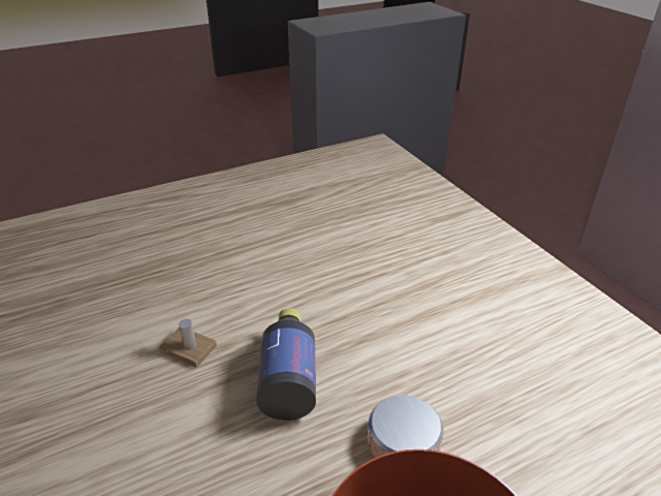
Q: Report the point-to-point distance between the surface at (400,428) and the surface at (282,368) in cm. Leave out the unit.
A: 14.9
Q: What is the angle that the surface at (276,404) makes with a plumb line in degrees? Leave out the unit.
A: 0
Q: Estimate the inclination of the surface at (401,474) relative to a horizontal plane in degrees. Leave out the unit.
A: 83
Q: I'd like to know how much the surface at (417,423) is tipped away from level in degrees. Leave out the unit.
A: 0
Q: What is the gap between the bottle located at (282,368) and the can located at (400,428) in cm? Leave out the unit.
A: 6.4
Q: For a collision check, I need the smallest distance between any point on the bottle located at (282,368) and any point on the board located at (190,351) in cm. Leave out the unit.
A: 7.3
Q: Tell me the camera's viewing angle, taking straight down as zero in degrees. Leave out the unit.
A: 54
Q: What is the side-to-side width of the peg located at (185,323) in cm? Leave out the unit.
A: 1.7
